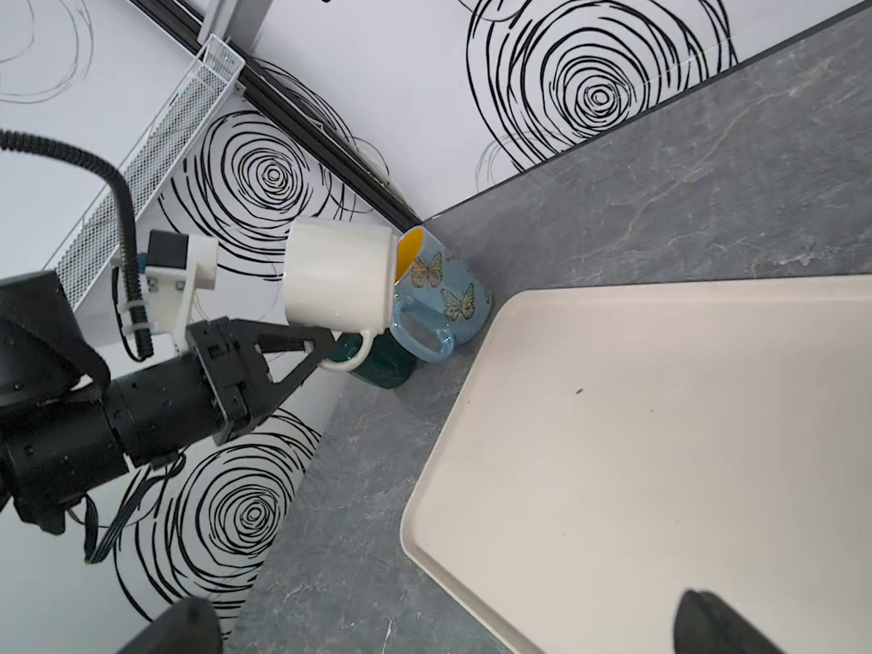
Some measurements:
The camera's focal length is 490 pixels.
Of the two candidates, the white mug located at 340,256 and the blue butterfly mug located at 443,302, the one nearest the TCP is the white mug.
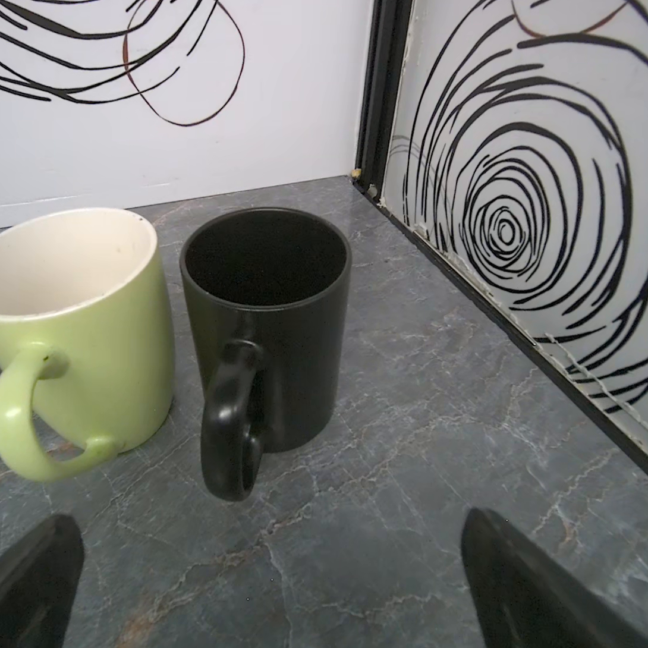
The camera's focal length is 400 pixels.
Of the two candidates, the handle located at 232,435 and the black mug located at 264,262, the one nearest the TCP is the handle.
